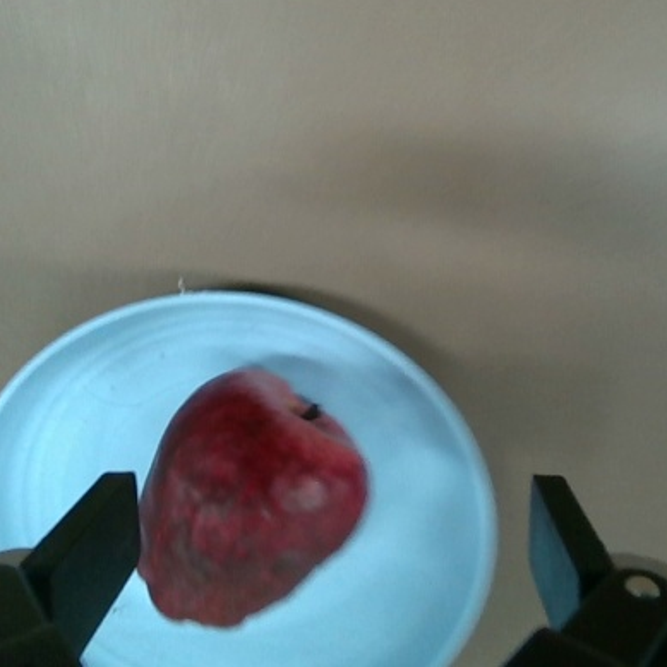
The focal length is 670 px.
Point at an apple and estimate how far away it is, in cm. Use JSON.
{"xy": [254, 494], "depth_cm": 20.8}
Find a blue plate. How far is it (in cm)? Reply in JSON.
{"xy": [398, 599], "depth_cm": 28.1}
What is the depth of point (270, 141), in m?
0.250
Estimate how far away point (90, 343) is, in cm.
24.6
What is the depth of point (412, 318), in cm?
26.8
